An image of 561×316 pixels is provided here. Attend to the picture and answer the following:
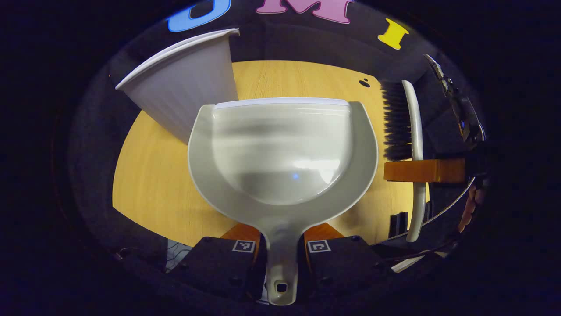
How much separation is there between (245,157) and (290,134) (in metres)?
0.059

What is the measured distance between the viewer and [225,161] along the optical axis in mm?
155

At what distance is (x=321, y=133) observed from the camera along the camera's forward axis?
6.02 inches

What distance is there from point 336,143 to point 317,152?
0.028 m

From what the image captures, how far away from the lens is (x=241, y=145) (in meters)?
0.155

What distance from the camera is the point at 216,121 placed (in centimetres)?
15.3

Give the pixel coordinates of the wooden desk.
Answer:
[149, 176]

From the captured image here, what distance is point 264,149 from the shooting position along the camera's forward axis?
15.5 cm

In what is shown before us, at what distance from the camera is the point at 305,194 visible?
0.147m

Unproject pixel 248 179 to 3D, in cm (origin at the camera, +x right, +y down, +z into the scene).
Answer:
(-3.6, 2.6, 15.2)

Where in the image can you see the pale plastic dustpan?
(282, 153)

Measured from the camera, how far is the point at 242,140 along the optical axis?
0.508ft

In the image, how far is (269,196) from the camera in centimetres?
14.8

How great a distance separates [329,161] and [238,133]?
111mm

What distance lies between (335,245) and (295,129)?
13.4 centimetres

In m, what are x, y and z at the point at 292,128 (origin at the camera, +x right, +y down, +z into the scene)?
(0.014, -0.039, 0.153)
